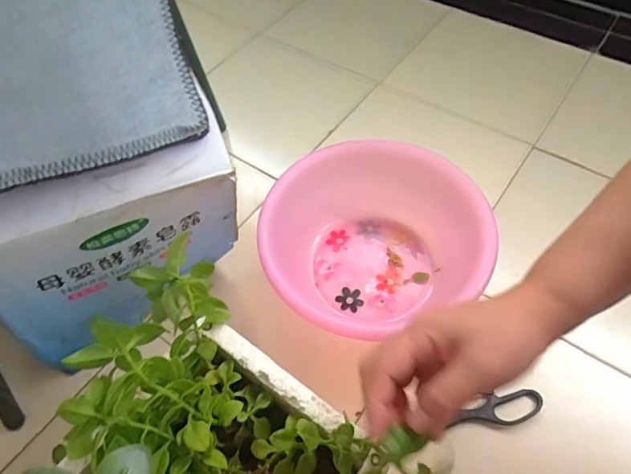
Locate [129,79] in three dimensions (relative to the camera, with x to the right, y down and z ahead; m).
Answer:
(-0.148, -0.126, 0.364)

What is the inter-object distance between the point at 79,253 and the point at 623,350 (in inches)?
24.58

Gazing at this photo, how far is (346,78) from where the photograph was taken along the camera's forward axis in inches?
35.92

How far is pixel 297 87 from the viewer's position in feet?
3.185

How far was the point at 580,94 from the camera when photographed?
842mm

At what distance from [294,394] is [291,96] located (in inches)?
30.31

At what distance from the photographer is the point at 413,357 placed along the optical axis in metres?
0.280

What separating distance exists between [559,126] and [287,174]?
0.534 meters

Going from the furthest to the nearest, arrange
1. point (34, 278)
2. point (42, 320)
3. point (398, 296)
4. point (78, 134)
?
point (398, 296) > point (42, 320) > point (34, 278) > point (78, 134)

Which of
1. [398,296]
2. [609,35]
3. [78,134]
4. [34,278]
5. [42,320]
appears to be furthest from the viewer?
[609,35]

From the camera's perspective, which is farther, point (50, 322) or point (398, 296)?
point (398, 296)

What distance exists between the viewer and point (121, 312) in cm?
53.9

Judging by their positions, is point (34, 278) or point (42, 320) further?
point (42, 320)

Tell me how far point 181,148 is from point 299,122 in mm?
667

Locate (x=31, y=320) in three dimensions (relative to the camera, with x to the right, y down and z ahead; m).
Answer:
(-0.293, 0.086, 0.471)

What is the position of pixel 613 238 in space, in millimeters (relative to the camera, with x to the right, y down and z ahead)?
(185, 1, 283)

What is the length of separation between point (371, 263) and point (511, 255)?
0.336 metres

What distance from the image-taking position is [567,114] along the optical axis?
0.832 metres

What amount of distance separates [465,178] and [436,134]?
0.262m

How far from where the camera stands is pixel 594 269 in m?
0.284

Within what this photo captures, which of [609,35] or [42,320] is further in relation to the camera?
[609,35]

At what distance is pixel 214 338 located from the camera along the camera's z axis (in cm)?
38.1

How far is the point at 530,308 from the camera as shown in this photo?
273 millimetres
